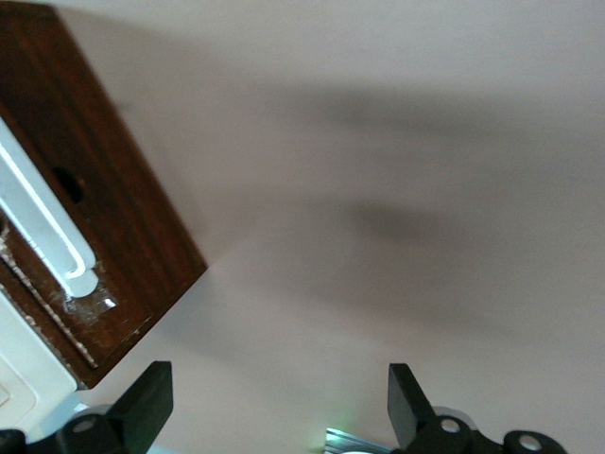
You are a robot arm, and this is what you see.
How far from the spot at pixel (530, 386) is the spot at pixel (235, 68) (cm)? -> 51.7 centimeters
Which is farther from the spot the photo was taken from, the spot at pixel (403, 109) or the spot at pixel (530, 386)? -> the spot at pixel (530, 386)
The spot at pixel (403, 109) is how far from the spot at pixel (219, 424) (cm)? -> 71.9 centimeters
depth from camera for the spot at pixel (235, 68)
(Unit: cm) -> 37.3 centimeters
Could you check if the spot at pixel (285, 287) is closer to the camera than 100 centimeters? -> yes
